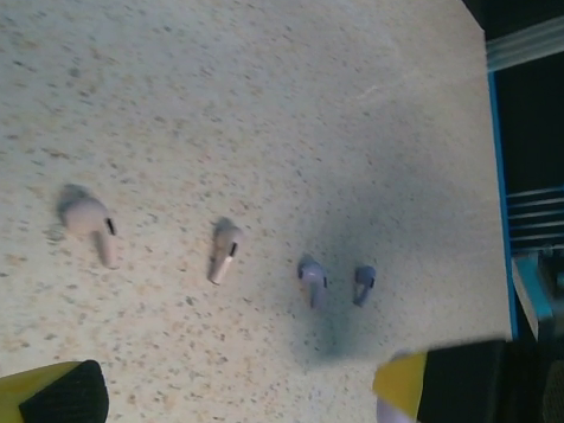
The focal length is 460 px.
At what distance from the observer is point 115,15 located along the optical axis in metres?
0.23

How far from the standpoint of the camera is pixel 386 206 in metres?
0.41

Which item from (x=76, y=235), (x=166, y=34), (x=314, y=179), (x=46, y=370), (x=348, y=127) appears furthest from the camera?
(x=348, y=127)

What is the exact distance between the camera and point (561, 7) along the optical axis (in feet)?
2.24

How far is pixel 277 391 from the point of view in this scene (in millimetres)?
274

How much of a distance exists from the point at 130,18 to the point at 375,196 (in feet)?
0.78

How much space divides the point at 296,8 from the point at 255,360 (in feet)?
0.82

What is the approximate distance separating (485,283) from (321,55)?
1.287 feet

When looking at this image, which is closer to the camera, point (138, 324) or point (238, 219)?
point (138, 324)

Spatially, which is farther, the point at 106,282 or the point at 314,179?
the point at 314,179

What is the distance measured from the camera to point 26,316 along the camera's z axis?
181 mm

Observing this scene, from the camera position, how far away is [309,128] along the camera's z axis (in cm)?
33.6

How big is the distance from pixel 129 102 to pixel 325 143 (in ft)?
0.53

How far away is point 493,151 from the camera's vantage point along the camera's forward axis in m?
0.70

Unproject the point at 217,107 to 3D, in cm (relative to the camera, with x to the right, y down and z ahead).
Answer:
(-3.7, -6.0, 27.0)

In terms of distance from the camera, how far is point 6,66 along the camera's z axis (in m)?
0.19

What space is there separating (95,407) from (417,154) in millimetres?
433

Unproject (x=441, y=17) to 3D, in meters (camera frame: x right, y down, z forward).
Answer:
(0.211, -0.257, 0.595)

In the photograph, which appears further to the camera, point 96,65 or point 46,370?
point 96,65

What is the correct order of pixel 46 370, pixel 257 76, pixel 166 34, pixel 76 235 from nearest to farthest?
pixel 46 370, pixel 76 235, pixel 166 34, pixel 257 76

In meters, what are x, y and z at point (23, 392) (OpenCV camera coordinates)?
(-0.042, 0.029, 0.077)

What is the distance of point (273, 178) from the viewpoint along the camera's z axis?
298 mm

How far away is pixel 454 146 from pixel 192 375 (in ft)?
1.49
